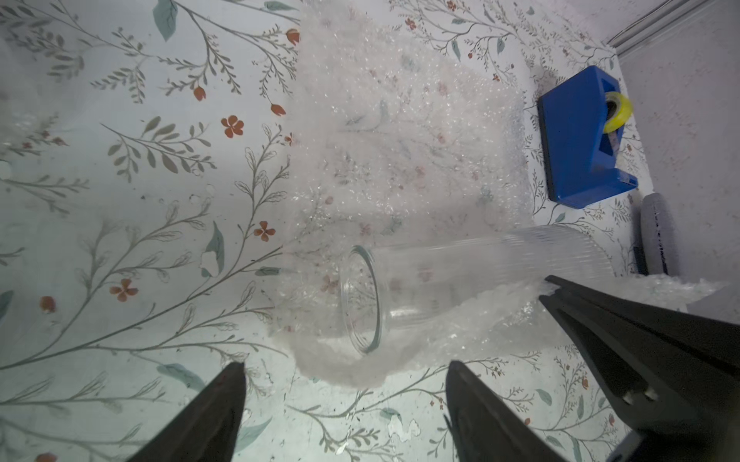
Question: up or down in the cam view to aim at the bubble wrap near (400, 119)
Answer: Up

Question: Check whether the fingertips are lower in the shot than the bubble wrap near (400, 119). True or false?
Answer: True

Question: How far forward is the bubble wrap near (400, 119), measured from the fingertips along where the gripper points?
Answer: 0.215 metres

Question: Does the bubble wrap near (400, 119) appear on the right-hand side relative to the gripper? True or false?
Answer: True

